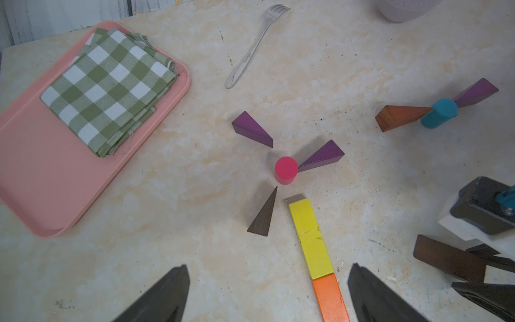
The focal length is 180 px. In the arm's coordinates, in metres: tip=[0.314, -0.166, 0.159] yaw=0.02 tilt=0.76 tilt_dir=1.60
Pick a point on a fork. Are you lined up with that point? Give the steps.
Fork: at (248, 57)
Going straight down, the gripper lands at: (264, 245)
Error right in the picture ≈ -0.026 m
Error up in the picture ≈ 0.286 m
Picture right, in the arm's axes = (cos(yaw), sin(yaw)) = (cos(0.02), sin(0.02)) = (1.000, 0.020)
Picture up, in the arm's axes = (-sin(yaw), cos(yaw)) = (-0.020, 1.000)
Move = error right · picture right + error up · picture up = -0.026 · (1.000, 0.020) + 0.286 · (-0.020, 1.000) = (-0.032, 0.285) m
Target = tip + move = (0.314, -0.166) + (-0.032, 0.285) = (0.282, 0.119) m
Distance to move = √((-0.032)² + 0.285²) = 0.287 m
Lined up (within 0.02 m)? 0.287 ≥ 0.02, so no
